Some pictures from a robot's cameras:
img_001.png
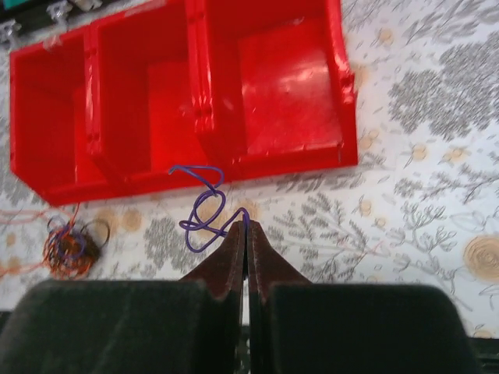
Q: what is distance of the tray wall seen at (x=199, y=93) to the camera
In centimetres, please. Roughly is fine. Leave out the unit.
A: 26
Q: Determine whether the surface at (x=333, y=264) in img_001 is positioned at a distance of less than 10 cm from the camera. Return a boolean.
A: False
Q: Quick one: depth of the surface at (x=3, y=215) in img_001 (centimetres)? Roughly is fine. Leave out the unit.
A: 45
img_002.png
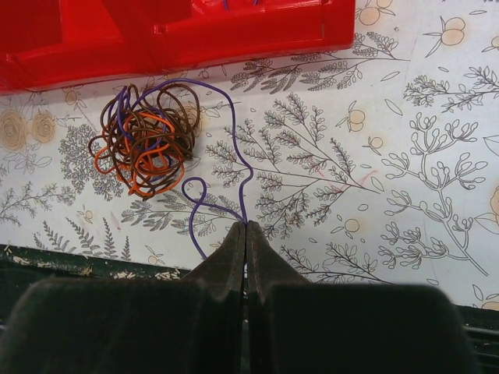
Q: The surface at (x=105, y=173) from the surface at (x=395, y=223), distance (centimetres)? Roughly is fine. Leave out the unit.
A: 22
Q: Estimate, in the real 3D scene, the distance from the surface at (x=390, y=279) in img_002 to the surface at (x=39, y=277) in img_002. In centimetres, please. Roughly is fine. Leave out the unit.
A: 32
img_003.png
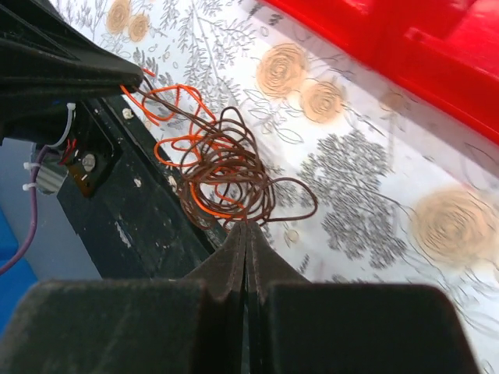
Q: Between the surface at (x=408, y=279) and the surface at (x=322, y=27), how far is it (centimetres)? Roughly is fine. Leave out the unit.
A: 15
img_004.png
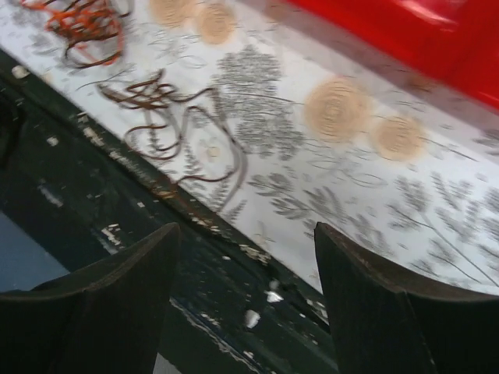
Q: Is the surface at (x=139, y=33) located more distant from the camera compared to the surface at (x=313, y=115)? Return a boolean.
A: True
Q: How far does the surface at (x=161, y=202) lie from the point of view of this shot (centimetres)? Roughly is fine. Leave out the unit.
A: 26
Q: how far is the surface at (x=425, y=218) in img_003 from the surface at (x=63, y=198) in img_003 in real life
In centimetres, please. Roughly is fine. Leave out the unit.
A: 37
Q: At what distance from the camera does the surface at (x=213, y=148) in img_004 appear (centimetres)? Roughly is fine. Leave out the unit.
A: 23
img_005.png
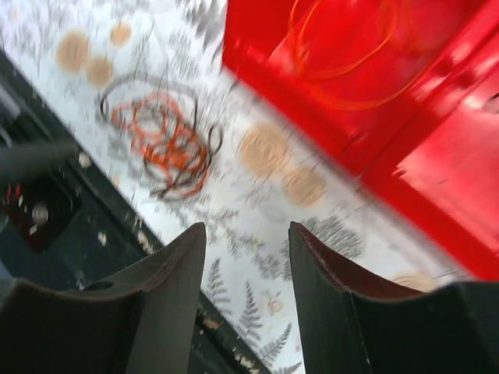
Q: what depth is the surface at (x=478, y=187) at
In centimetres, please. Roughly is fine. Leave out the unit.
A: 19
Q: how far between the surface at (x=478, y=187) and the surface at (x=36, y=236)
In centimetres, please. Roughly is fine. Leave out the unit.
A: 37
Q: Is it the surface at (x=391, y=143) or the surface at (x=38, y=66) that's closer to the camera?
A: surface at (x=391, y=143)
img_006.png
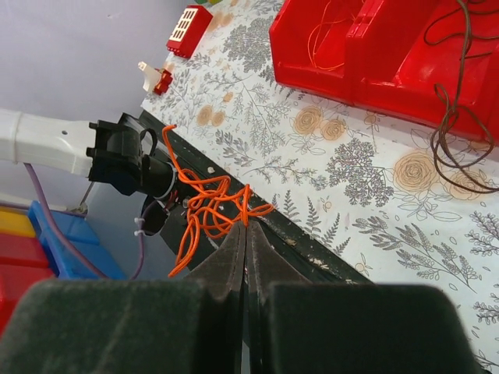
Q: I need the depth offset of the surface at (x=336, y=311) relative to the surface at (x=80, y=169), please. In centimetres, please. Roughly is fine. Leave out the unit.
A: -38
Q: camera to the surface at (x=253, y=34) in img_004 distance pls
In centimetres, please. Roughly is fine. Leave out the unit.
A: 21
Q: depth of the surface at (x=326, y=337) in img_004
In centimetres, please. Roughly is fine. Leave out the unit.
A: 22
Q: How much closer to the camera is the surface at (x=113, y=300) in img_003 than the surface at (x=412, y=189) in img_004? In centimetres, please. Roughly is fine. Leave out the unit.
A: 16
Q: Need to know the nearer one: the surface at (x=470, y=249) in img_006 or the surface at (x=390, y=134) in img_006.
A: surface at (x=470, y=249) in img_006
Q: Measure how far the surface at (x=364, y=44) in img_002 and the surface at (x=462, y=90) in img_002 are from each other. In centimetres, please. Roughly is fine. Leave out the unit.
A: 6
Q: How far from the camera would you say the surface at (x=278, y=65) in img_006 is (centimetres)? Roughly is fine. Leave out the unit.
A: 38
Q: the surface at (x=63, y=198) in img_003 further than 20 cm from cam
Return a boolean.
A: True
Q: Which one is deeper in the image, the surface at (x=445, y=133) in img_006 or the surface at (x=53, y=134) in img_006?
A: surface at (x=53, y=134) in img_006
